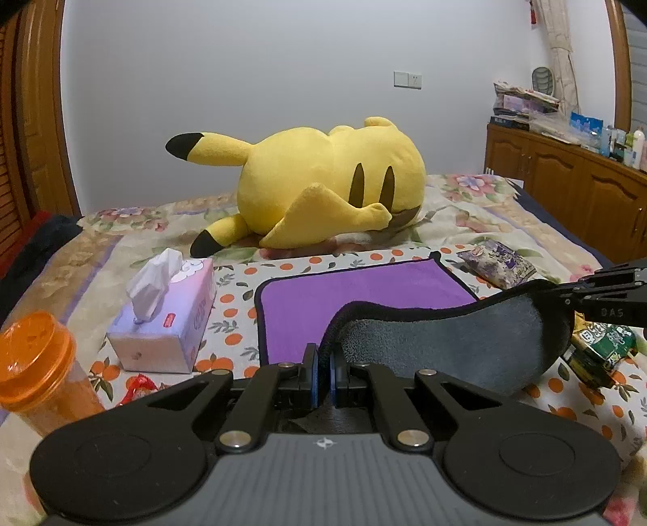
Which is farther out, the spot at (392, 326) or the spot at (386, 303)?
spot at (386, 303)

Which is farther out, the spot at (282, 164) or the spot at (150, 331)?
spot at (282, 164)

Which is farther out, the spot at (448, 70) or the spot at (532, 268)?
spot at (448, 70)

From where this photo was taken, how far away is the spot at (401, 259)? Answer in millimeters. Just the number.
483

